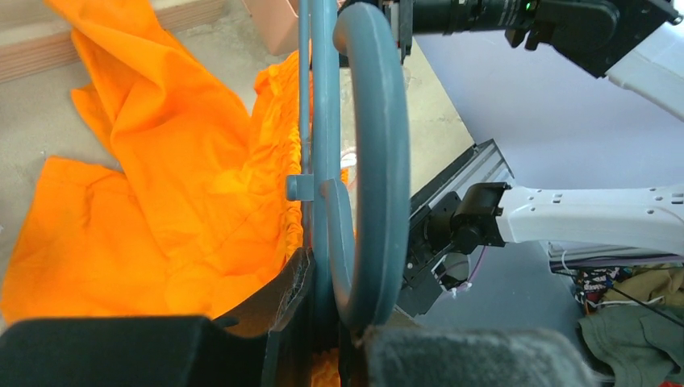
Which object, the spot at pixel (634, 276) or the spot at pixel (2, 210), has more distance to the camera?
The spot at pixel (634, 276) is further.
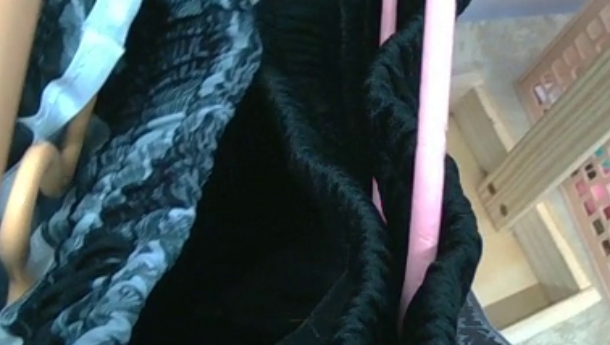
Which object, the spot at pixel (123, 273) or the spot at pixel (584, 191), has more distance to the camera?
The spot at pixel (584, 191) is further.
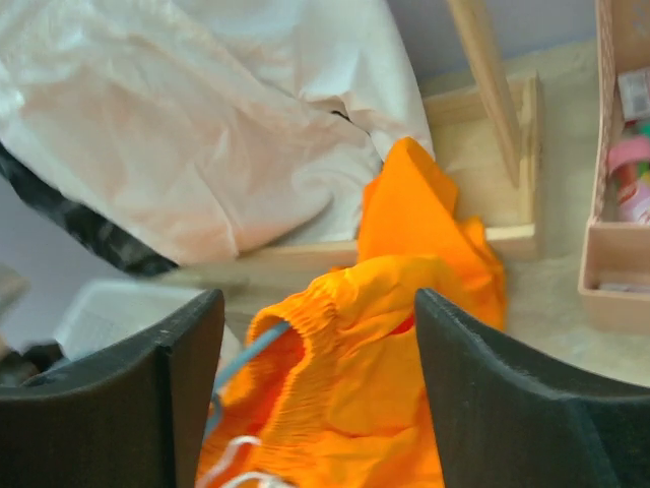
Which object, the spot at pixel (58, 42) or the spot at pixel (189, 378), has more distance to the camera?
The spot at pixel (58, 42) is further.
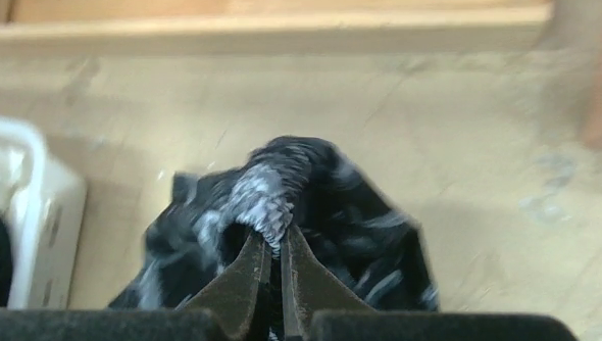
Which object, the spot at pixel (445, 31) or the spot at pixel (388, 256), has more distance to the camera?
The spot at pixel (445, 31) is further.
